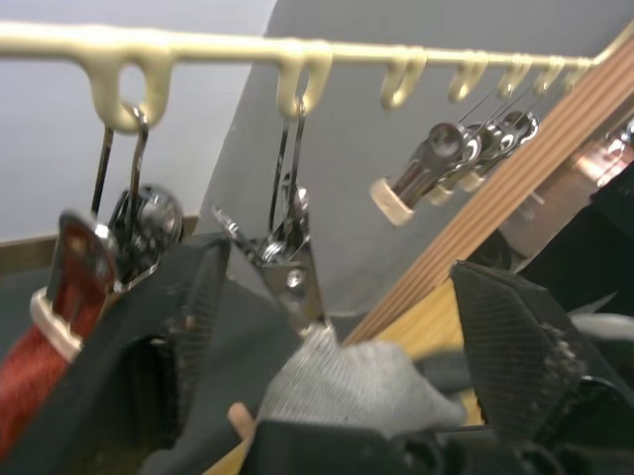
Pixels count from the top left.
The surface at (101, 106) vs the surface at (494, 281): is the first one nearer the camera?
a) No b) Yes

a

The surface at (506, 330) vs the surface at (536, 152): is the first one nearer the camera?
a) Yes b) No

a

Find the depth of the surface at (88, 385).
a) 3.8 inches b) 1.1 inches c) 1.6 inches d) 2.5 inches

d

